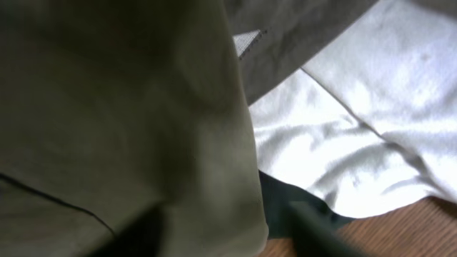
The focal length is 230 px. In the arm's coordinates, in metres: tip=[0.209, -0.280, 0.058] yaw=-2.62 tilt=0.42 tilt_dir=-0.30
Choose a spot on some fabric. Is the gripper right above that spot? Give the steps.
Fabric: pixel (354, 121)
Spot straight below the gripper: (253, 170)
Gap right in the picture ≈ 0.055 m
Gap up in the picture ≈ 0.035 m
Picture right, in the arm's axes = (cos(yaw), sin(yaw)) = (cos(-2.62), sin(-2.62)) = (-0.867, -0.498)
Picture up, in the arm's axes = (-sin(yaw), cos(yaw)) = (0.498, -0.867)
Move = gap right * picture right + gap up * picture up = 0.055 * (-0.867, -0.498) + 0.035 * (0.498, -0.867) = (-0.030, -0.058) m
New position = tip + move = (0.209, -0.280) + (-0.030, -0.058) = (0.179, -0.338) m
Distance to move = sqrt((-0.030)^2 + (-0.058)^2) = 0.065 m
Lined up (within 0.02 m)? 0.065 >= 0.02, so no
